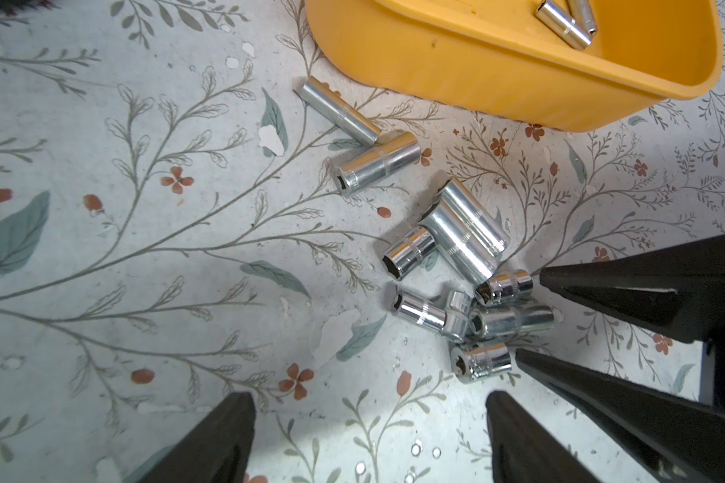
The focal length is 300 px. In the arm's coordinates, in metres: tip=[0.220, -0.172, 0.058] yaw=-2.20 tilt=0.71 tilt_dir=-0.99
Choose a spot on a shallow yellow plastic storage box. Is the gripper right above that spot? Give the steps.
Shallow yellow plastic storage box: pixel (445, 37)
Going straight down, the gripper lands at: (344, 370)
Offset right in the picture ≈ 0.030 m
Offset up in the picture ≈ 0.133 m
Picture right, in the arm's axes = (cos(yaw), sin(yaw)) = (cos(-2.20), sin(-2.20)) = (-0.589, -0.808)
Picture up, in the arm's axes = (-sin(yaw), cos(yaw)) = (0.808, -0.589)
Move = offset right × picture right + offset up × picture up = 0.030 × (-0.589, -0.808) + 0.133 × (0.808, -0.589) = (0.090, -0.103) m
Goal = tip + move = (0.220, -0.172) + (0.090, -0.103) = (0.310, -0.275) m
Length of the move = √(0.090² + (-0.103)²) = 0.137 m
Lined up (within 0.02 m)? 0.137 ≥ 0.02, so no
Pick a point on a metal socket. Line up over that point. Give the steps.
Metal socket: pixel (314, 91)
Going straight down, the gripper lands at: (344, 370)
Offset right in the picture ≈ -0.019 m
Offset up in the picture ≈ 0.131 m
Picture right, in the arm's axes = (cos(yaw), sin(yaw)) = (cos(-2.20), sin(-2.20)) = (-0.589, -0.808)
Picture up, in the arm's axes = (-sin(yaw), cos(yaw)) = (0.808, -0.589)
Move = offset right × picture right + offset up × picture up = -0.019 × (-0.589, -0.808) + 0.131 × (0.808, -0.589) = (0.117, -0.062) m
Goal = tip + move = (0.220, -0.172) + (0.117, -0.062) = (0.337, -0.234) m
Length of the move = √(0.117² + (-0.062)²) = 0.132 m
Lined up already (within 0.02 m)? 0.132 ≥ 0.02, so no
